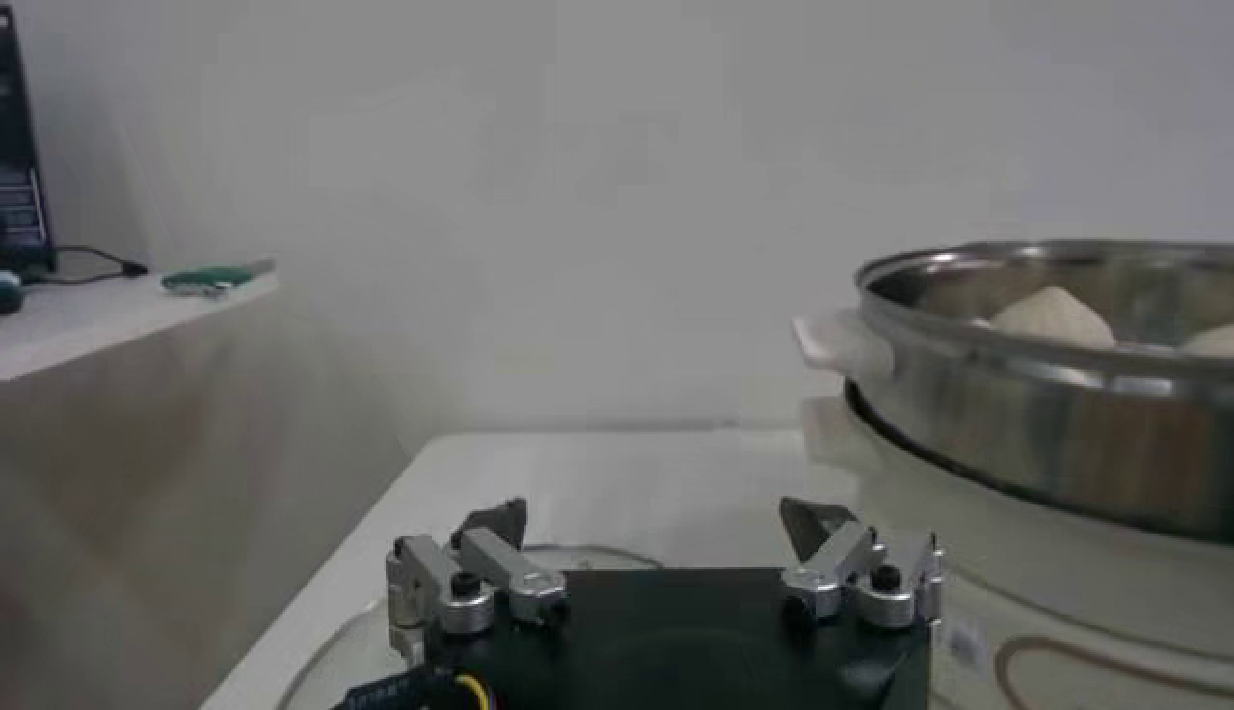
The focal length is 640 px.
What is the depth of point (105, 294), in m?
0.530
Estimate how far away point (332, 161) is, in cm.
66.2
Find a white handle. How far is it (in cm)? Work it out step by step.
Pixel: (845, 348)
Edge pixels: (803, 352), (885, 340)
Size in pixels = sqrt((885 - 803)^2 + (352 - 340)^2) = 83 px
Physical size ≈ 4.2 cm
Distance from the camera = focal length * physical size / size in pixels = 640 * 4.2 / 83 = 32.4 cm
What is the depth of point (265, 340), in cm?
73.3
